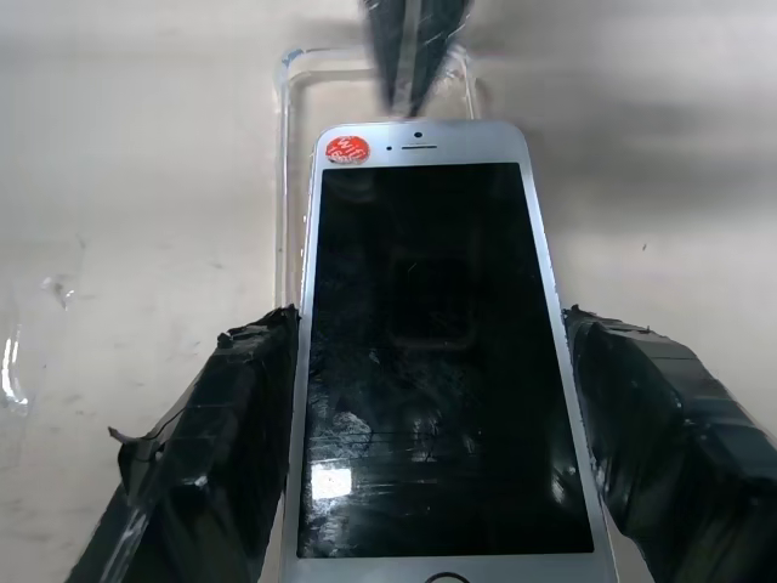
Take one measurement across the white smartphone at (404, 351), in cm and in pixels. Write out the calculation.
Actual size ≈ 5.3 cm
Edge pixels: (299, 351), (567, 351)
Size in the image = 567 - 299 = 268 px
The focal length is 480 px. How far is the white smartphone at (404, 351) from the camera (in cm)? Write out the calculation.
Depth = focal length · actual size / size in the image = 480 · 5.3 / 268 = 9.5 cm
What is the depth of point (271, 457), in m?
0.077
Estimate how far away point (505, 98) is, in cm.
14.9
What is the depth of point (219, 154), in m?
0.136
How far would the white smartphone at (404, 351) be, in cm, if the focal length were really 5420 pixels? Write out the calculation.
Depth = focal length · actual size / size in the image = 5420 · 5.3 / 268 = 107.2 cm
